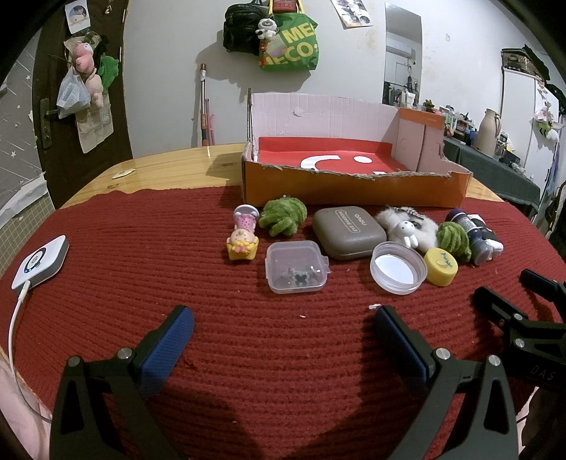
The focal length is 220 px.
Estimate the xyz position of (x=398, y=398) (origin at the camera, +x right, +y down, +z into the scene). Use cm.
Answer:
(5.4, 7.1, 7.2)

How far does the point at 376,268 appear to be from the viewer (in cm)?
12.7

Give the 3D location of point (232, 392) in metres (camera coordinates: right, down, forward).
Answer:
(-0.023, 0.066, 0.079)

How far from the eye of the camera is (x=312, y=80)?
3.354ft

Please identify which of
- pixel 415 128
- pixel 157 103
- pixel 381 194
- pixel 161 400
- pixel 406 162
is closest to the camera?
pixel 161 400

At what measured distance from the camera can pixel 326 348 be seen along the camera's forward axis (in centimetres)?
9.8

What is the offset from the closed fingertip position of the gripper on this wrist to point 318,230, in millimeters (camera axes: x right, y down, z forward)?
(25, -46, 24)

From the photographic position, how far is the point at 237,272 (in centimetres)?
13.8

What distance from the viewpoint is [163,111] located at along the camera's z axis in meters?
1.07

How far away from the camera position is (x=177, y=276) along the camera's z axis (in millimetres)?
135

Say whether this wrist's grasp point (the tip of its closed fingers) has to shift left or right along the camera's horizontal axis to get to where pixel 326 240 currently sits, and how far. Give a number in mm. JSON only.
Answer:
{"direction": "right", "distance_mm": 29}

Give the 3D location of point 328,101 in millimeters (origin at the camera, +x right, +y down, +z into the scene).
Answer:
(77, -252, 312)

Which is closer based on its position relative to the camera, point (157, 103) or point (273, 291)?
point (273, 291)

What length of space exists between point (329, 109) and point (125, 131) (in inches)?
60.51

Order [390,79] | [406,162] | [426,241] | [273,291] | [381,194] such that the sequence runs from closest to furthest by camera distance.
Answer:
[273,291], [426,241], [381,194], [406,162], [390,79]

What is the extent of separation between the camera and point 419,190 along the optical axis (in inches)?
7.31

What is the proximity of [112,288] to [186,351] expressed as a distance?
3.33 inches

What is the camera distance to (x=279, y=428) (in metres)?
0.07

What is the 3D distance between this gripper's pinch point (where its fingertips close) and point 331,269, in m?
0.04

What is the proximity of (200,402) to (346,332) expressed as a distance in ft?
0.26

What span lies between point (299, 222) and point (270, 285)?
64 millimetres

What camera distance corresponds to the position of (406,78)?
2.75m

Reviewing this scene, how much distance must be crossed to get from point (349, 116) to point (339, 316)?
0.36m

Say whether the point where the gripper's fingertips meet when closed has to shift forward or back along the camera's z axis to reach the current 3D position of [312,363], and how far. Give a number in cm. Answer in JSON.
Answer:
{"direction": "back", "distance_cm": 3.9}

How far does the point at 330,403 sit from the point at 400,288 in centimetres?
8.0

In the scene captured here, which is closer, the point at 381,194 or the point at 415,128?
the point at 381,194

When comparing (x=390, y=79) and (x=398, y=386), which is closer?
(x=398, y=386)
